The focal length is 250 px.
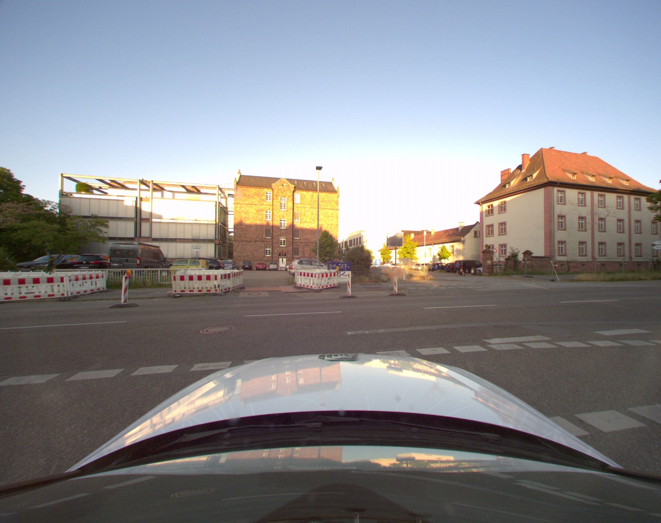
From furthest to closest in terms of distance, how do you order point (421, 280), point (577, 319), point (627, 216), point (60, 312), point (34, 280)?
point (627, 216), point (421, 280), point (34, 280), point (60, 312), point (577, 319)

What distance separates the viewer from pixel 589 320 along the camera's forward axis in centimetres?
641

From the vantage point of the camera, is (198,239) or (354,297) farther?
(198,239)

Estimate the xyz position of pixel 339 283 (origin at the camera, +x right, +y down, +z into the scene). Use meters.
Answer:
(0.33, 1.63, 17.56)

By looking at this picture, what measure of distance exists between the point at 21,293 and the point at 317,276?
1465cm

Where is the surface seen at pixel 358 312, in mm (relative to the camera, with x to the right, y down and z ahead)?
(715, 1545, 7396)

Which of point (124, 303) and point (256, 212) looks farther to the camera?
point (256, 212)

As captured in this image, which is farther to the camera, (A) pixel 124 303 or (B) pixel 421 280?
(B) pixel 421 280

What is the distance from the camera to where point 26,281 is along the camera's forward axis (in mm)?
10343

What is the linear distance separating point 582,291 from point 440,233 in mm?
44403

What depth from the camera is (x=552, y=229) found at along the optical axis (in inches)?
1235

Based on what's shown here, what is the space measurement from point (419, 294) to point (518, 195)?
33536mm

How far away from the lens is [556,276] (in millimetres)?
24355

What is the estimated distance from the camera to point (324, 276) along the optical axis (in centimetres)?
1461

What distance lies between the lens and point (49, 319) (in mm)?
6709

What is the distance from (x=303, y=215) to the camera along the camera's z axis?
54.2 meters

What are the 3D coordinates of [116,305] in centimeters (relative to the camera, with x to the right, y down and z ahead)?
(-831, 169, 939)

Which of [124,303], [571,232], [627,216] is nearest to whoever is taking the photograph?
[124,303]

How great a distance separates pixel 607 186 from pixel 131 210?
76082mm

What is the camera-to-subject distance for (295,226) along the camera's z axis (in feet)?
176

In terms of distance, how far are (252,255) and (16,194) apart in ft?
114

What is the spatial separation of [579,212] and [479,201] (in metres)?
12.5

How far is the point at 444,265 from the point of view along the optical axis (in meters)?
44.2
